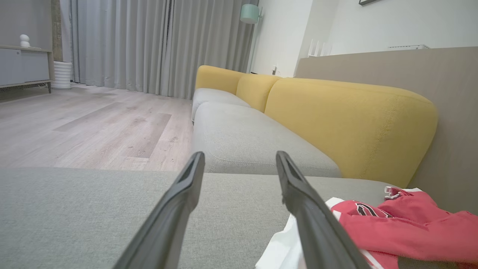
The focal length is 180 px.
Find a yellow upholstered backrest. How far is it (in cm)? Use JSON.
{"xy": [366, 122], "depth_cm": 70.6}
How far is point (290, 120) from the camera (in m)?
1.237
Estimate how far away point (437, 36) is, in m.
0.917
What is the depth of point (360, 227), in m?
0.240
